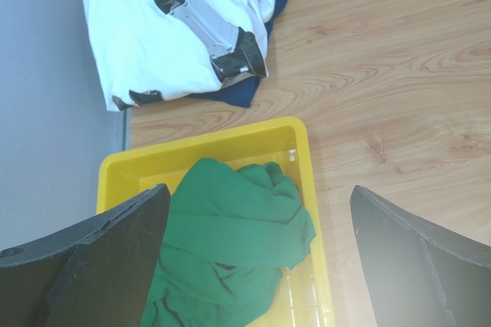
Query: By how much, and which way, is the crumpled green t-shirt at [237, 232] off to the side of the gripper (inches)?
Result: left 1
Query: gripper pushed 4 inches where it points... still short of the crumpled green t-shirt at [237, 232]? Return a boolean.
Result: False
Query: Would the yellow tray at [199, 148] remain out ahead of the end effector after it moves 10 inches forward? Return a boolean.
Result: False
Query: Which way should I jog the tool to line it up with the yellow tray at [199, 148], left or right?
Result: left
